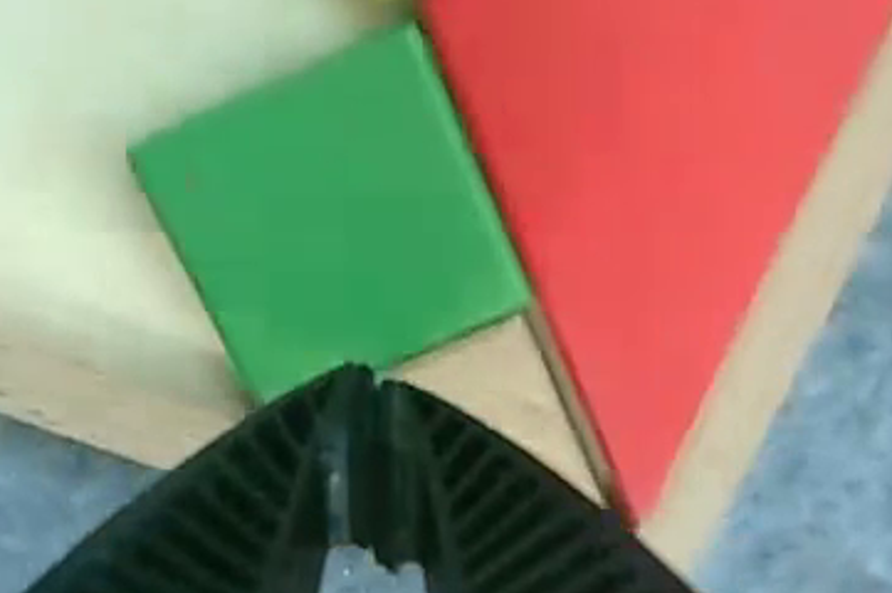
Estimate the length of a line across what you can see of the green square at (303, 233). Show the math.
Real span ≈ 3.5 cm
Edges: (193, 281), (475, 160)
Span in the image = √((475 − 193)² + (281 − 160)²) = 307 px
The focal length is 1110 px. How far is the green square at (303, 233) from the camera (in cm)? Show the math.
Depth = focal length × real span ÷ span in the image = 1110 × 3.5 ÷ 307 = 12.7 cm
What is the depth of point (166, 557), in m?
0.092
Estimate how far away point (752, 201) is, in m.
0.127
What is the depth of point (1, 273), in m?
0.132
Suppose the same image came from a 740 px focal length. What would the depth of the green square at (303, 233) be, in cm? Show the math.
Depth = focal length × real span ÷ span in the image = 740 × 3.5 ÷ 307 = 8.4 cm
